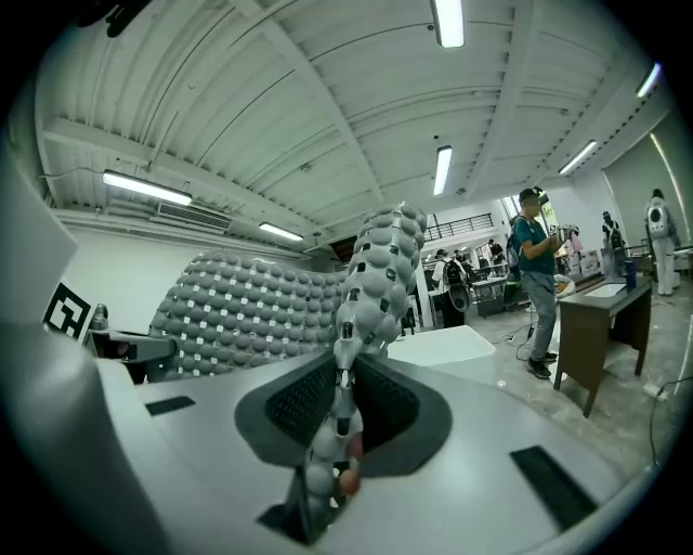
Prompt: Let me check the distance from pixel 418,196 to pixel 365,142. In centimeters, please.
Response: 203.7 centimeters

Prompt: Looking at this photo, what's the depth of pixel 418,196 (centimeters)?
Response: It's roughly 322.5 centimeters from the lens.

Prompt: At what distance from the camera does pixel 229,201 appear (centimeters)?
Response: Depth: 215.2 centimeters.

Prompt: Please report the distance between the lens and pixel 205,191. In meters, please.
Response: Somewhere near 1.761 meters.

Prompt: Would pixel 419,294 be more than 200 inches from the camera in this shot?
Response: no

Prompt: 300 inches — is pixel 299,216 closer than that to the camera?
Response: yes

